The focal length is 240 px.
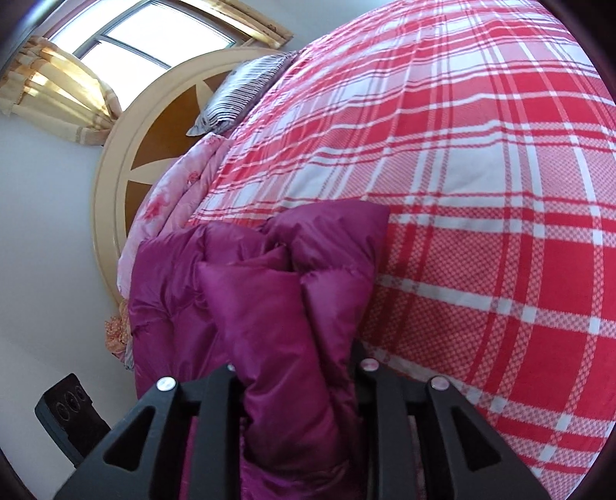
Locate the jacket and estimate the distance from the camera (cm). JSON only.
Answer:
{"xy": [270, 308], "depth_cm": 8.7}

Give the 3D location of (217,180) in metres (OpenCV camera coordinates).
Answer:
(-0.216, -0.213, 0.559)

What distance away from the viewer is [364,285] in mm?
105

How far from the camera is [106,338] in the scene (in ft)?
2.399

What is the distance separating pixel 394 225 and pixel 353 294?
0.066 m

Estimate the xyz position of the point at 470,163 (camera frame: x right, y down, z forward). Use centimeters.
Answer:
(10.7, -6.2, 11.1)

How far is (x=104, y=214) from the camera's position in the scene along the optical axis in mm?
773

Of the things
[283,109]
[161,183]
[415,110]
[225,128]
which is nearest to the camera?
[415,110]

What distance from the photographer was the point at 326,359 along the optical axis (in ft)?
0.285

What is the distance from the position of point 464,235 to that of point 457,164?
5.4 cm

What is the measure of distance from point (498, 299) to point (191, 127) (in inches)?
51.64

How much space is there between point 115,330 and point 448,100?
3.930 feet

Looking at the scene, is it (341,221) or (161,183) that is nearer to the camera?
(341,221)

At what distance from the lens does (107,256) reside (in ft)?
2.643

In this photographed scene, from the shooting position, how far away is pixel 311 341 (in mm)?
87

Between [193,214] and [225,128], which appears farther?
[225,128]

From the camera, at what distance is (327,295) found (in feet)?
0.327

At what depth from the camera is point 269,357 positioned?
7.8 cm
